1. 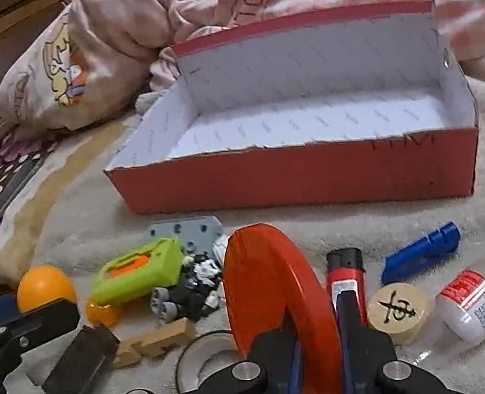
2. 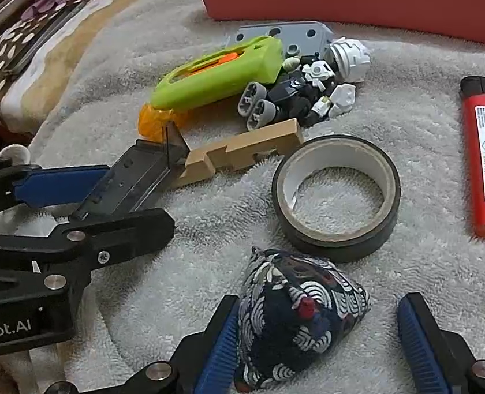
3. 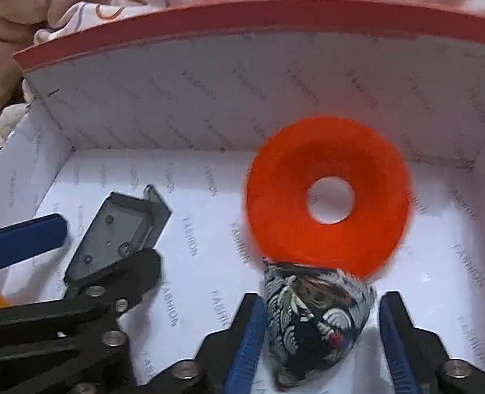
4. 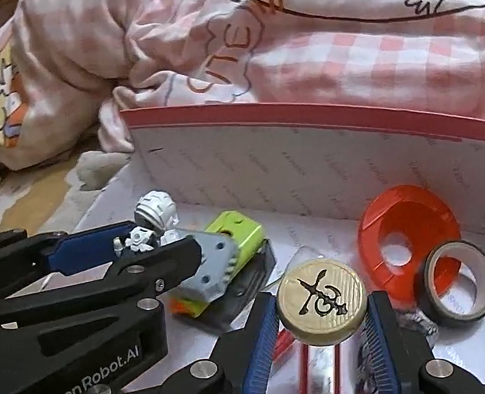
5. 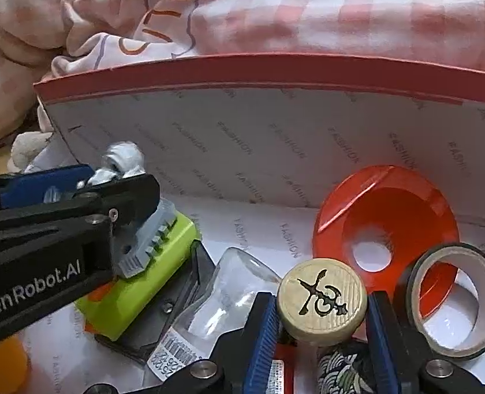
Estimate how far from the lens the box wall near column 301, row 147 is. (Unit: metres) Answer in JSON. {"answer_m": 0.162}
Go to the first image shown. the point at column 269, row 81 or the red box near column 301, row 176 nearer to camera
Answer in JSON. {"answer": "red box near column 301, row 176"}
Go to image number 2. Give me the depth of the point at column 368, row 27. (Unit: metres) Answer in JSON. {"answer_m": 0.193}
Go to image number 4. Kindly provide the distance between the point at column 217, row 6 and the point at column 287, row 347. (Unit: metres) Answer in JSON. {"answer_m": 0.286}
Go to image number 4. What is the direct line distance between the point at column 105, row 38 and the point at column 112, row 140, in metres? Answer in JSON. {"answer_m": 0.118}
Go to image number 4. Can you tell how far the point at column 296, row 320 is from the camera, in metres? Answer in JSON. {"answer_m": 0.107}
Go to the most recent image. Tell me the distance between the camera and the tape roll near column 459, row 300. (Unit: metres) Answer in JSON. {"answer_m": 0.133}
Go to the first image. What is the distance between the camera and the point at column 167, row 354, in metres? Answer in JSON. {"answer_m": 0.190}
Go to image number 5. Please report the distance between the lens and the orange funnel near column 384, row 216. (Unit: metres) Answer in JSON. {"answer_m": 0.144}
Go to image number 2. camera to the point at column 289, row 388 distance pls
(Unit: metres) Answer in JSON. {"answer_m": 0.102}
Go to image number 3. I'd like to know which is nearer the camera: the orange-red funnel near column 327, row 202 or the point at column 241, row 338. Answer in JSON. {"answer": "point at column 241, row 338"}
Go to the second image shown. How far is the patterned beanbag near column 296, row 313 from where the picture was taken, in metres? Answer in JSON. {"answer_m": 0.091}
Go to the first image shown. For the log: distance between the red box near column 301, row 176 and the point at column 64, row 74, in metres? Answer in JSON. {"answer_m": 0.514}
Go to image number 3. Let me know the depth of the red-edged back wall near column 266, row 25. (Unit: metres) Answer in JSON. {"answer_m": 0.133}
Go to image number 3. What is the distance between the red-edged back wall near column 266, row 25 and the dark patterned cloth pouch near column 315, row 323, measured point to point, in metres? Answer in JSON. {"answer_m": 0.113}
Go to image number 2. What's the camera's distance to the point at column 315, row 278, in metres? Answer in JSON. {"answer_m": 0.095}
